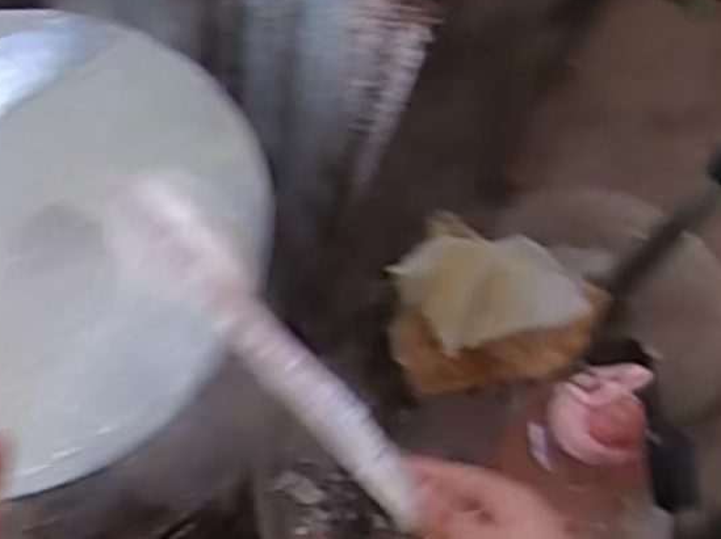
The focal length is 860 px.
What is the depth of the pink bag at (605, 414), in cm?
67.8
